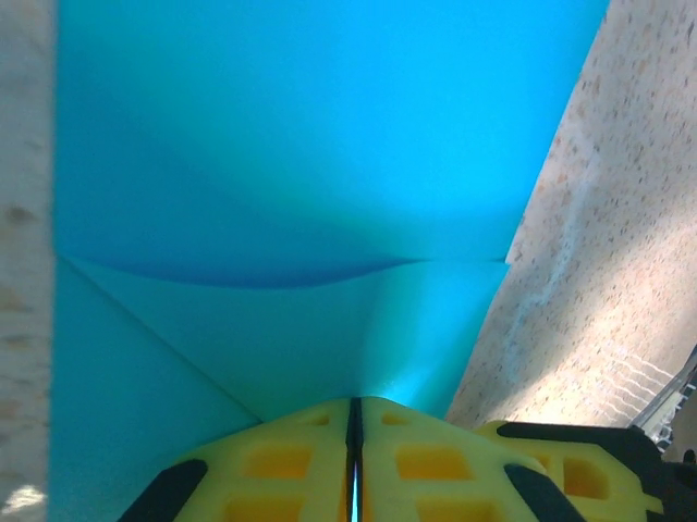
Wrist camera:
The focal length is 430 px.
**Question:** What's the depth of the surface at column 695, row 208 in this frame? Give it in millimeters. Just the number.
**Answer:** 214

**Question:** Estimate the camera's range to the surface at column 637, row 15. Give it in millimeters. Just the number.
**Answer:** 103

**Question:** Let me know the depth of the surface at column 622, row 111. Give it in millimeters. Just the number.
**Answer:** 119

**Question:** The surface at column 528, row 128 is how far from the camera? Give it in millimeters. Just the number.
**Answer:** 93

